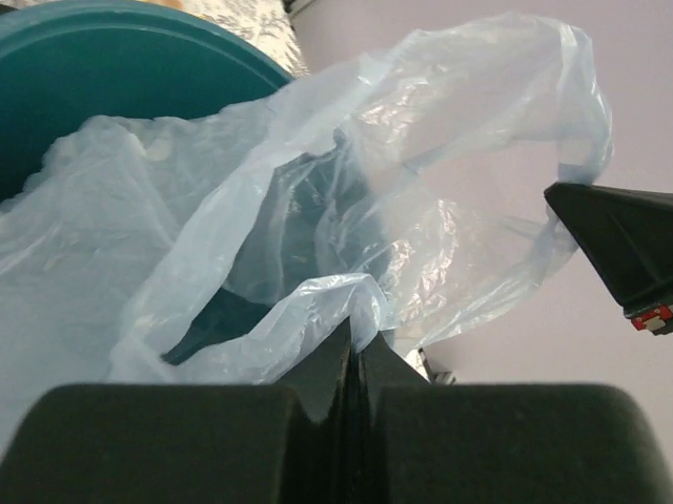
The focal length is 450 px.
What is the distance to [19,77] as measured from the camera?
18.0 cm

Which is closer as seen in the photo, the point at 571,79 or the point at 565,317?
the point at 571,79

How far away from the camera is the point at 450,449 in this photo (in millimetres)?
31

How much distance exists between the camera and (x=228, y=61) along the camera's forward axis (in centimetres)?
24.5

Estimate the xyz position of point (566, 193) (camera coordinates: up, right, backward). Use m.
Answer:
(0.034, 0.136, -0.259)

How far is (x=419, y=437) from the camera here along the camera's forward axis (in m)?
0.032

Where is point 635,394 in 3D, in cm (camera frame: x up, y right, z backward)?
(-23.1, 48.4, -69.5)

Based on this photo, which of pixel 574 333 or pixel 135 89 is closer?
pixel 135 89

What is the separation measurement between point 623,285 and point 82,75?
11.84 inches

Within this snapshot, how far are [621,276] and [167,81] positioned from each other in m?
0.278

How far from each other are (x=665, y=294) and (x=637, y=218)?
44 mm

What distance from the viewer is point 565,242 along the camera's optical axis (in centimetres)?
26.6

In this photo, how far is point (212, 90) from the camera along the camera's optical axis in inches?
10.37

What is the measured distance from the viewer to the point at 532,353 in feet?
2.534

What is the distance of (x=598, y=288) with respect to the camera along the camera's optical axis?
67.0 cm

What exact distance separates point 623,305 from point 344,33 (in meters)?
0.640

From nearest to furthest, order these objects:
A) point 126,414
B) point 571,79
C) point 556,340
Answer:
point 126,414 → point 571,79 → point 556,340

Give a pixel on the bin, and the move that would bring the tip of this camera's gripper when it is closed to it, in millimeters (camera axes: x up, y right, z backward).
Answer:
(52,85), offset (93, -130, -54)
